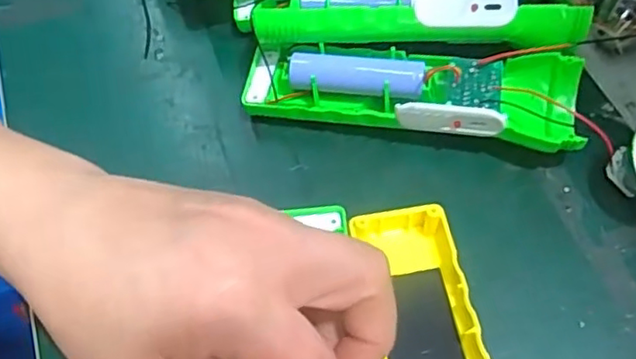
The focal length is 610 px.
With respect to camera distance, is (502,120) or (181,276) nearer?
(181,276)

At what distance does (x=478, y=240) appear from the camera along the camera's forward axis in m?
0.284

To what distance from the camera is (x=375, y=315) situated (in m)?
0.192

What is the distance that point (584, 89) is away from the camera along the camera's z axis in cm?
31.8

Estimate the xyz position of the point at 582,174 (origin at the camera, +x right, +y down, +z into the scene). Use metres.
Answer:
(0.128, -0.002, 0.297)

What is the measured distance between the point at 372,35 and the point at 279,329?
0.583 ft

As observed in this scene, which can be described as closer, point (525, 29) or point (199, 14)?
point (525, 29)

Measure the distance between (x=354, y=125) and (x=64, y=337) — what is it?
17.7cm

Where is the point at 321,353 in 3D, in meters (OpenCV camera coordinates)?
(0.001, 0.051, 0.181)

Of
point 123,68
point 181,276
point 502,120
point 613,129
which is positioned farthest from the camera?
point 123,68

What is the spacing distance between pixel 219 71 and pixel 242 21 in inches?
1.20

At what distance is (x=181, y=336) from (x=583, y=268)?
190 millimetres

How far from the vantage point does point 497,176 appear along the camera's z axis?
11.77 inches

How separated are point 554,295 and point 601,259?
29 millimetres

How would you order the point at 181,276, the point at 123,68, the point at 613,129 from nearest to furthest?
the point at 181,276
the point at 613,129
the point at 123,68

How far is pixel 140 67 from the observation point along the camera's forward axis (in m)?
0.344

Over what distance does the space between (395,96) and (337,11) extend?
4.9 cm

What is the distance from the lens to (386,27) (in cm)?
29.9

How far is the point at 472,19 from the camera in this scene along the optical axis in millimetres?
298

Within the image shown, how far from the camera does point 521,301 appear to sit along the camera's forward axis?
0.269 m

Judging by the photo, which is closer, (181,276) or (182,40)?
(181,276)

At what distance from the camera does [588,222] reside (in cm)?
28.6

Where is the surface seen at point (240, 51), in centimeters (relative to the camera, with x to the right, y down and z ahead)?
(-4.4, -7.2, 34.5)
